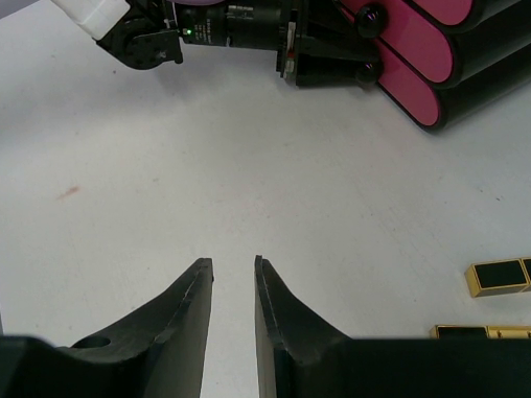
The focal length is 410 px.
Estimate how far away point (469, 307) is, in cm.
33.5
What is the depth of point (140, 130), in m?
0.497
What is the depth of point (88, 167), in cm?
48.7
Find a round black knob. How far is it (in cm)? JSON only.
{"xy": [371, 19], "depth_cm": 36.1}
